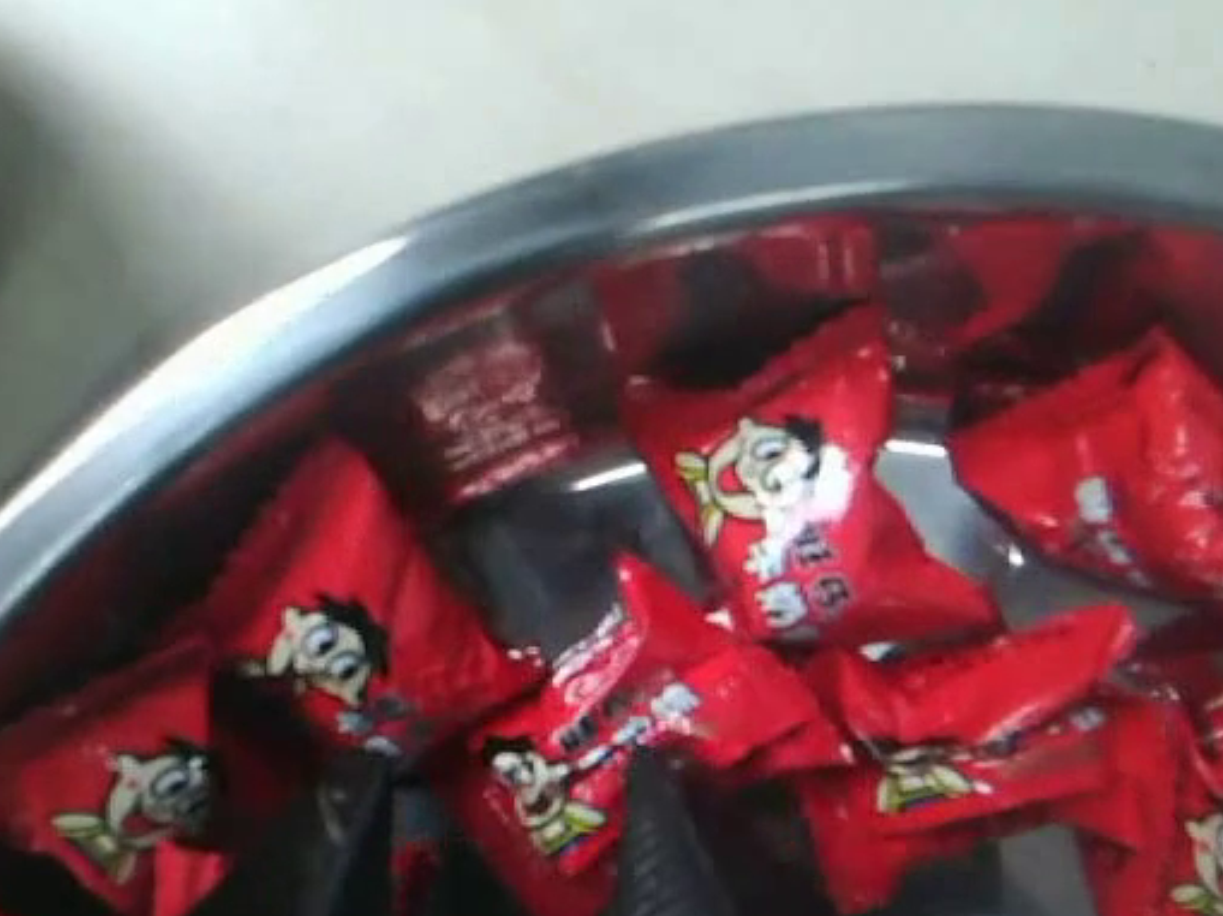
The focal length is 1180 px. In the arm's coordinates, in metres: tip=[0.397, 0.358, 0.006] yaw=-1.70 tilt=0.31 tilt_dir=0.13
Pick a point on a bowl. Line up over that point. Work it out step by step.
Bowl: pixel (90, 506)
Spot straight below the gripper: (518, 811)
Error right in the image ≈ -0.038 m
Error up in the image ≈ 0.033 m
Image right, in the arm's axes = (cos(yaw), sin(yaw)) = (cos(-1.70), sin(-1.70)) = (-0.129, -0.992)
Image up, in the arm's axes = (-sin(yaw), cos(yaw)) = (0.992, -0.129)
Move = error right × image right + error up × image up = -0.038 × (-0.129, -0.992) + 0.033 × (0.992, -0.129) = (0.038, 0.033) m
Goal = tip + move = (0.397, 0.358) + (0.038, 0.033) = (0.435, 0.391) m
Distance to move = √(0.038² + 0.033²) = 0.050 m
Lined up before moving (within 0.02 m)? 0.050 ≥ 0.02, so no
